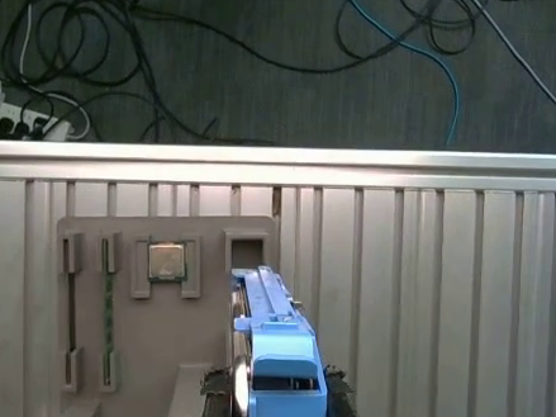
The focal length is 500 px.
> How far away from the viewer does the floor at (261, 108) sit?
130.8 cm
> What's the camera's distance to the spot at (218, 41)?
129.4 cm
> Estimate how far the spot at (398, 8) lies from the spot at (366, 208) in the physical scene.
101.4 cm
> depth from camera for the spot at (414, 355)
50.2 cm
